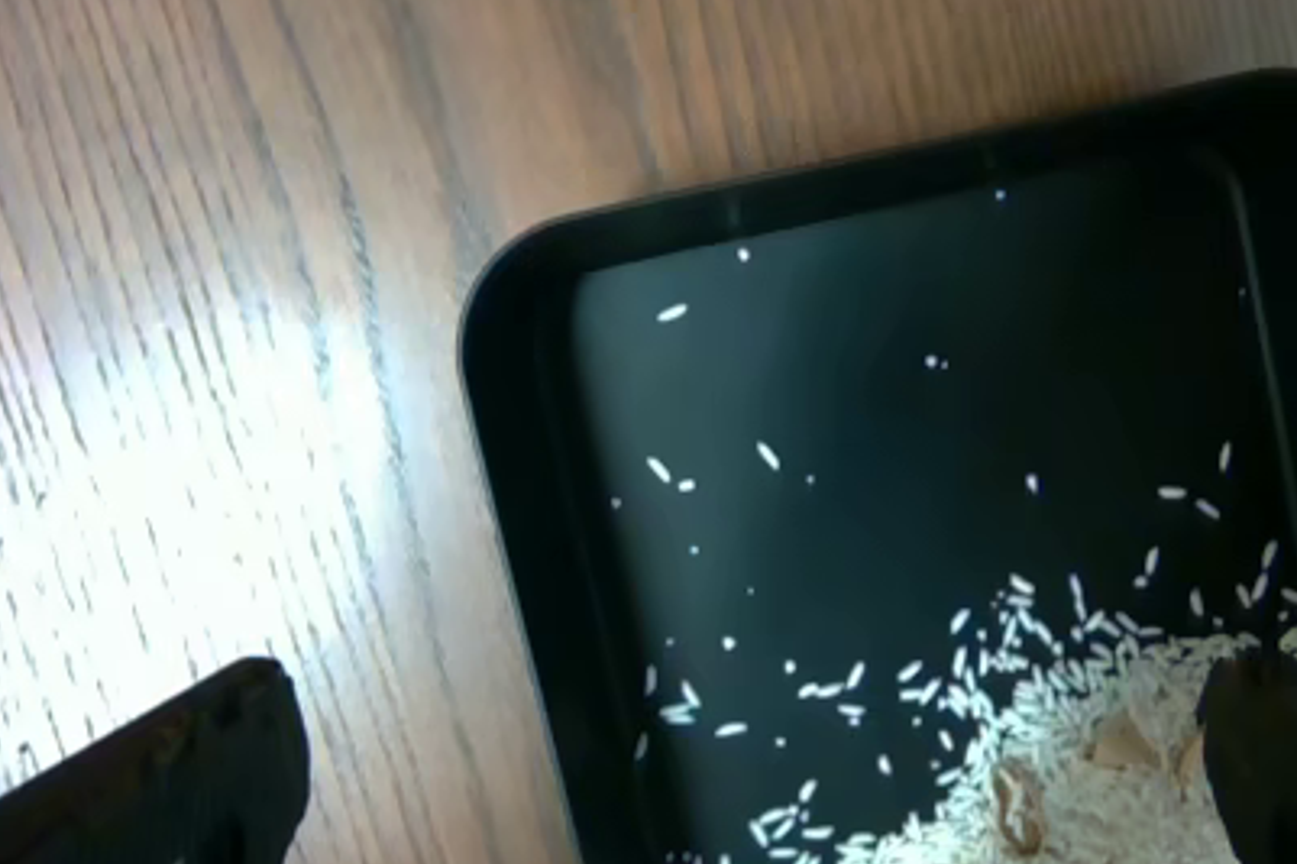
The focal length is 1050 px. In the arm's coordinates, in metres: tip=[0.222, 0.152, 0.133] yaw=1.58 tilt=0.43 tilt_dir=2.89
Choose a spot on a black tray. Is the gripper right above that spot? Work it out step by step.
Black tray: pixel (1140, 257)
Spot straight below the gripper: (670, 460)
Gap right in the image ~ 0.109 m
Gap up in the image ~ 0.047 m
Image right, in the arm's axes = (cos(yaw), sin(yaw)) = (cos(1.58), sin(1.58)) = (-0.009, 1.000)
Image up, in the arm's axes = (-sin(yaw), cos(yaw)) = (-1.000, -0.009)
Move = gap right * image right + gap up * image up = 0.109 * (-0.009, 1.000) + 0.047 * (-1.000, -0.009) = (-0.048, 0.109) m
Target = tip + move = (0.222, 0.152) + (-0.048, 0.109) = (0.174, 0.261) m
Length of the move = sqrt((-0.048)**2 + 0.109**2) = 0.119 m
Lined up (within 0.02 m)? 0.119 >= 0.02, so no
